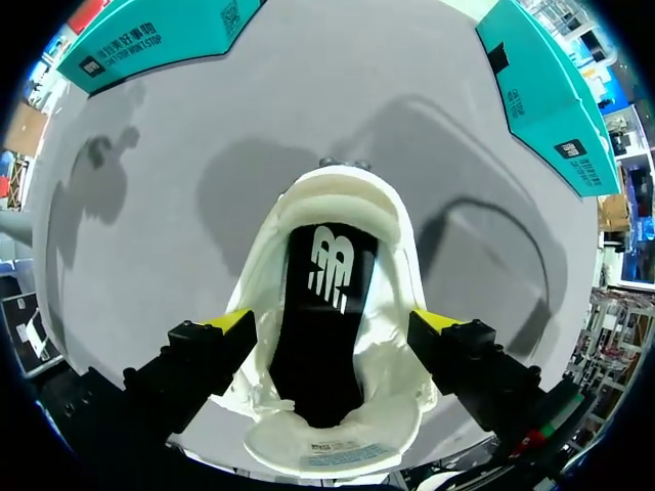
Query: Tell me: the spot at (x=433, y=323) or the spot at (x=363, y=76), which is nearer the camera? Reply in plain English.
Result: Should be the spot at (x=433, y=323).
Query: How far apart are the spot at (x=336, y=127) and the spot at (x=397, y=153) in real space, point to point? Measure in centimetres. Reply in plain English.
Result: About 6 centimeters.
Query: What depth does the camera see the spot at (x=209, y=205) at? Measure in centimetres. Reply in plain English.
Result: The depth is 18 centimeters.
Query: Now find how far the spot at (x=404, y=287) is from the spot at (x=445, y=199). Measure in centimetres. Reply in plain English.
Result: About 13 centimeters apart.
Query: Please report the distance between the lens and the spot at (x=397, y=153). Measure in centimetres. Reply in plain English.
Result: Around 19 centimeters.
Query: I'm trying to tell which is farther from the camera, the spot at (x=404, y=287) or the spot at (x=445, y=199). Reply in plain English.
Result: The spot at (x=445, y=199).
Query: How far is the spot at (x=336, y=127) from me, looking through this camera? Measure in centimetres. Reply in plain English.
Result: Looks like 19 centimeters.
